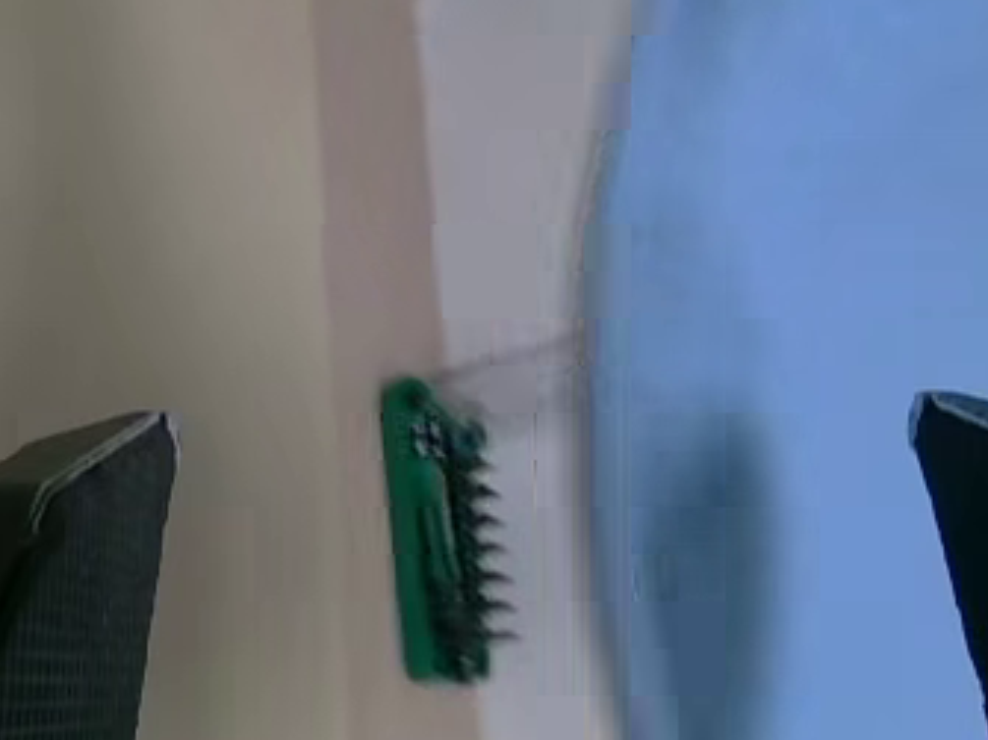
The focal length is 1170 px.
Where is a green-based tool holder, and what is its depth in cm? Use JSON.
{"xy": [446, 543], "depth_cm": 59.8}
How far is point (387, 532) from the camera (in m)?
0.572
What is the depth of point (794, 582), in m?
0.115
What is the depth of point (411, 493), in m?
0.580
